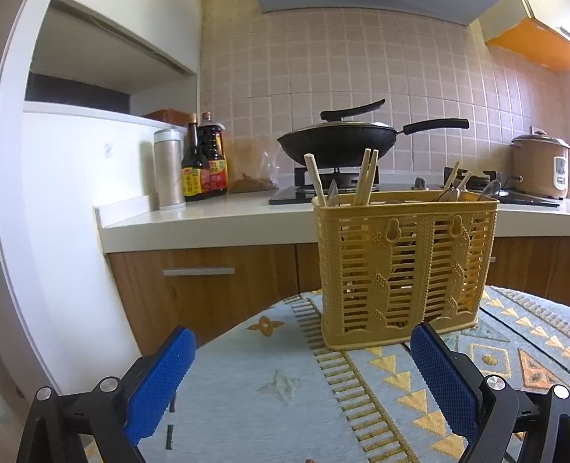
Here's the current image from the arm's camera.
Q: Is the surface at (178, 189) less than 30 cm out from the lens?
A: no
Q: Is the surface at (426, 411) nearer the camera than the surface at (297, 291), or is it the reverse?
A: the surface at (426, 411)
Q: Estimate how far the surface at (426, 411) lies from the surface at (365, 86) in the physical scene.
A: 101.4 cm
Q: Where along the depth axis is the surface at (230, 141), counting from the camera?
A: 97.6 cm
Q: the depth at the surface at (389, 63)?
A: 83.9 cm
